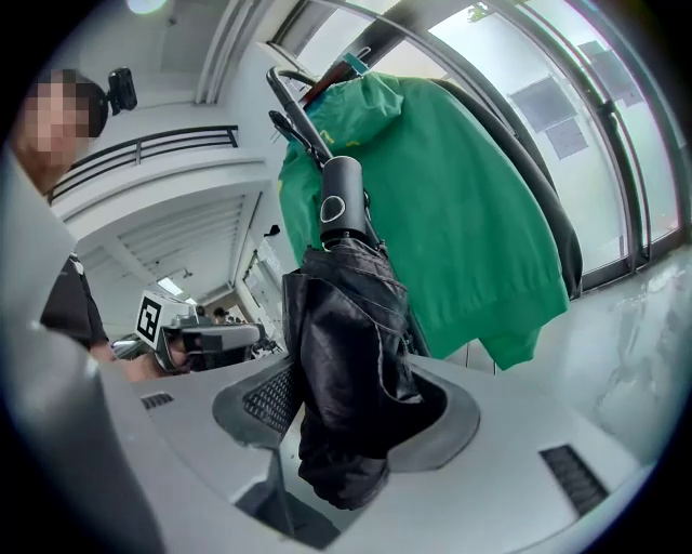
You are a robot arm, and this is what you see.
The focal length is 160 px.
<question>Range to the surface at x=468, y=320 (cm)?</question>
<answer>Close to 26.9 centimetres.</answer>
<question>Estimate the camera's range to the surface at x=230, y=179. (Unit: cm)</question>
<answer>Approximately 141.7 centimetres.</answer>
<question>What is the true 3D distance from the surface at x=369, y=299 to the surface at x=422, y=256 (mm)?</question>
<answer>Around 238 millimetres.</answer>
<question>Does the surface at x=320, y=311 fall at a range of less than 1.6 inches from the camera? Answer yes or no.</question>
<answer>No.</answer>
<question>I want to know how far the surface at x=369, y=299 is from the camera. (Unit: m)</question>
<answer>Around 0.085 metres.</answer>
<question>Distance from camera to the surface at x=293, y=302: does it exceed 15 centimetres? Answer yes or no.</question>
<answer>No.</answer>
